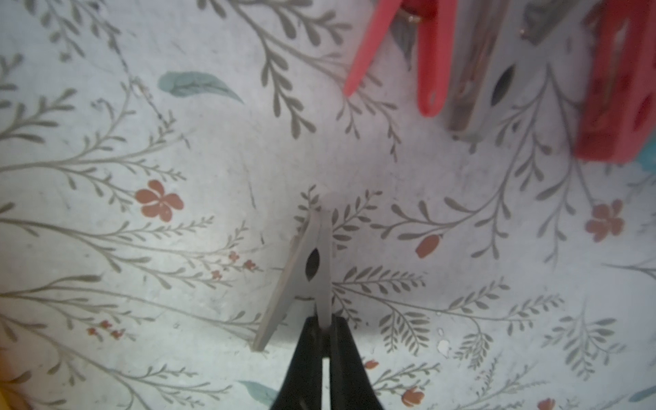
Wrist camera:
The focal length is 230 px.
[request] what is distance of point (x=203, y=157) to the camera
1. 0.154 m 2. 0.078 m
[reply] 2. 0.078 m
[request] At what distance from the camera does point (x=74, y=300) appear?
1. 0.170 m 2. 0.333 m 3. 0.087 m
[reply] 3. 0.087 m
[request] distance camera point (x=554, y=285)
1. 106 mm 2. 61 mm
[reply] 1. 106 mm
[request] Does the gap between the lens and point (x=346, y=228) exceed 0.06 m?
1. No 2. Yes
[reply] 2. Yes
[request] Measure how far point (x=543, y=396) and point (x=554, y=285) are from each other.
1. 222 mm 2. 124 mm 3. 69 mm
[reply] 3. 69 mm
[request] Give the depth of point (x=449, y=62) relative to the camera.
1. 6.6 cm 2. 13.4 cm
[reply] 1. 6.6 cm
